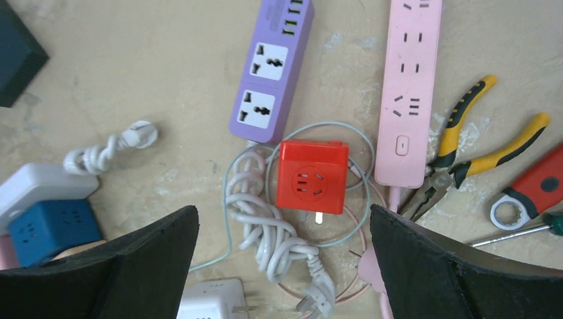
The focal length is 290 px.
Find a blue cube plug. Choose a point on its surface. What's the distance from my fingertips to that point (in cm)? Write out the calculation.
Where the fingertips would meet: pixel (283, 214), depth ≈ 14.8 cm
Blue cube plug: pixel (55, 227), depth ≈ 32.4 cm
Ahead = object depth − fingertip depth = 32.4 − 14.8 = 17.6 cm
Right of the fingertips ≈ -26.1 cm
Down from the fingertips ≈ 4.7 cm
Distance = √(ahead² + right² + down²) = √(17.6² + (-26.1)² + 4.7²) = 31.8 cm
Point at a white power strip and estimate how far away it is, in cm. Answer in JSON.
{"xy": [214, 298], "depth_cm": 28.3}
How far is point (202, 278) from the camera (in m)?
0.345
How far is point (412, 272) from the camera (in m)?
0.097
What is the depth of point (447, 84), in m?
0.279
